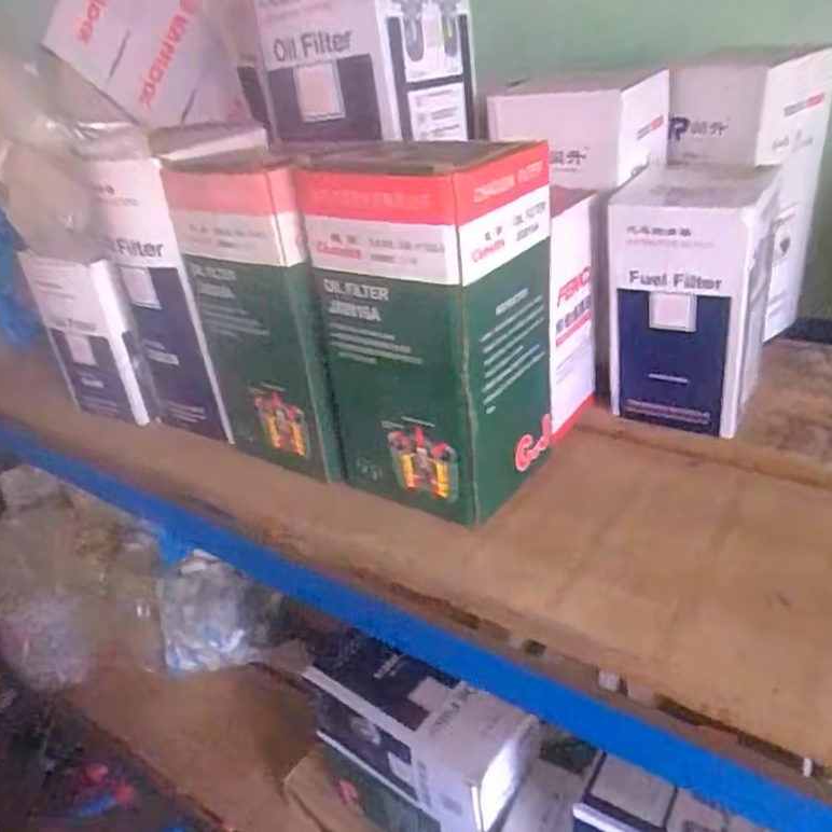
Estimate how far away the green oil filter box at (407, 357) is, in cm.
40.5
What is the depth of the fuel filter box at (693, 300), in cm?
47.1
